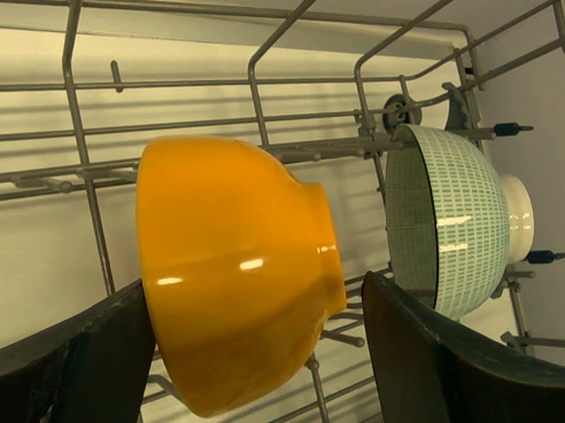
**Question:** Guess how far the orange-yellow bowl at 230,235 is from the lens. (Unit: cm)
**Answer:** 14.4

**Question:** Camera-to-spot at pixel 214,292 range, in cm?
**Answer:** 13.8

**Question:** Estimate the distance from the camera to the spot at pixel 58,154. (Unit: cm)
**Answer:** 26.3

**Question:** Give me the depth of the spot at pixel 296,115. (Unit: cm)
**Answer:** 36.1

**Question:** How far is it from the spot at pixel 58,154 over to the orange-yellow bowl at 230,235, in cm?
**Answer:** 17.1

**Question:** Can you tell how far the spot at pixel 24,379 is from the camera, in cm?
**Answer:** 7.0

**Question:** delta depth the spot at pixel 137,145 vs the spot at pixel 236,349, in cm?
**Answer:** 15.8

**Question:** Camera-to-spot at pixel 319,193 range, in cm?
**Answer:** 17.3

